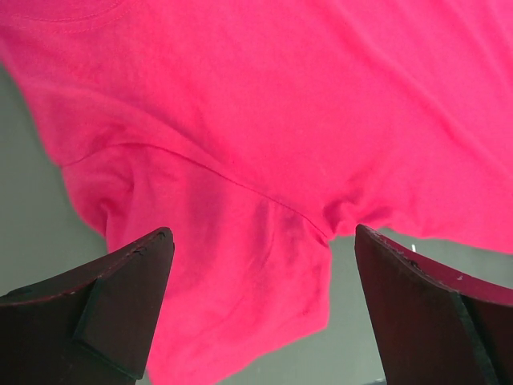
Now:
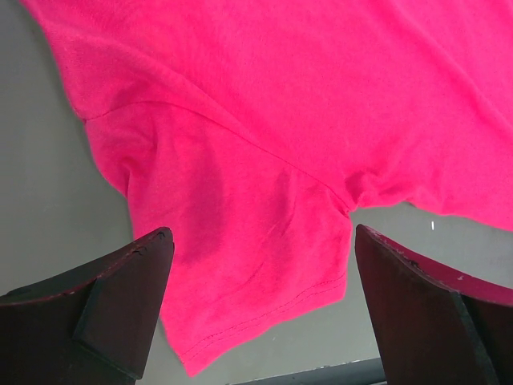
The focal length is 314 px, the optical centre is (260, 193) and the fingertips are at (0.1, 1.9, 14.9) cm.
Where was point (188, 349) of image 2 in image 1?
out of view
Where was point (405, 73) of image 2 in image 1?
[377, 103]
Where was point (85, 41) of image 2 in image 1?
[60, 92]
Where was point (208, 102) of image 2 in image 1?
[183, 141]
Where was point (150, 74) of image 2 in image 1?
[125, 118]
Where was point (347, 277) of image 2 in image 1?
[329, 305]
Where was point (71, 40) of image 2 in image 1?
[46, 92]
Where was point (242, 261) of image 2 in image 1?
[223, 295]
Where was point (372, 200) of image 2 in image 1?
[350, 228]
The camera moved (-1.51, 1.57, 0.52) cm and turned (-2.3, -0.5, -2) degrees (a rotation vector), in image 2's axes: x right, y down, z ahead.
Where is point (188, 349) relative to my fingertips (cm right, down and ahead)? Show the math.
In image 1: out of view, so can't triangulate
Estimated depth ≈ 22.3 cm
Right of the camera = (x - centre x) * depth / focal length = (188 - 260) * 22.3 / 314 = -5.1 cm
Down from the camera = (y - centre y) * depth / focal length = (349 - 193) * 22.3 / 314 = 11.1 cm
From the fingertips = (right, down, depth) - fingertips = (-5.1, 11.1, 22.3) - (0.1, 1.9, 14.9) = (-5.2, 9.2, 7.4) cm
Between the fingers? no
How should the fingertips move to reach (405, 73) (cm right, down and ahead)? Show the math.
In image 1: (377, 103)
Lens distortion: small
Without the rotation = (377, 103) rotated by (2.3, 0.5, 2) degrees = (385, 93)
Disparity in x = 385 - 405 = -20 px
Pixels from centre = 385 - 260 = 125 px
Depth = (focal length * move right - pixels from centre * move ahead) / disparity = (314 * (-1.51) - 125 * 0.52) / (-20) = (-474.14 - 65) / (-20) = -539.14 / (-20) = 27.0 cm
Right of the camera = (x - centre x) * depth / focal length = (405 - 260) * 27.0 / 314 = 12.5 cm
Down from the camera = (y - centre y) * depth / focal length = (73 - 193) * 27.0 / 314 = -10.3 cm
From the fingertips = (right, down, depth) - fingertips = (12.5, -10.3, 27.0) - (0.1, 1.9, 14.9) = (12.4, -12.2, 12.1) cm
Between the fingers? no
